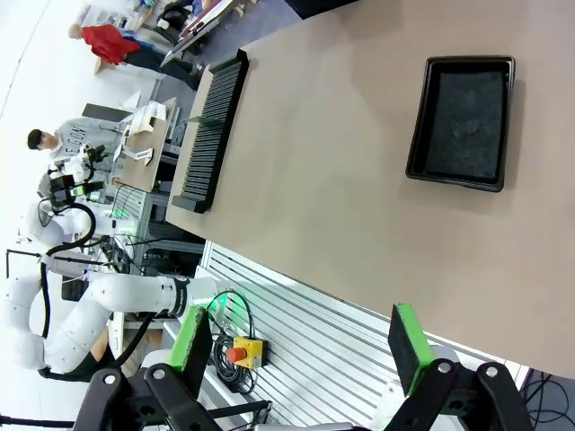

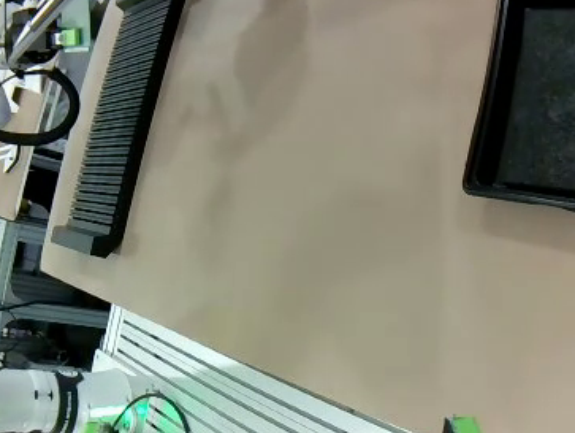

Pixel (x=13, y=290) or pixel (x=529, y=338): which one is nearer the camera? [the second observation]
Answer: pixel (x=529, y=338)
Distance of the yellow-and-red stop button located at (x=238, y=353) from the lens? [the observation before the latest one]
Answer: 78.1 centimetres
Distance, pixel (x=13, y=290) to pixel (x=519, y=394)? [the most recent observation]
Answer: 196.3 centimetres
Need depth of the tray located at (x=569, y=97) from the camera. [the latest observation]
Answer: 40.0 centimetres
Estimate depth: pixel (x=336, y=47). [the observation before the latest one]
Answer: 60.1 centimetres
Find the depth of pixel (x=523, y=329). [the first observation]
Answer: 29.3 centimetres
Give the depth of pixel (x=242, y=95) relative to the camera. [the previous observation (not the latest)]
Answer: 84.5 centimetres
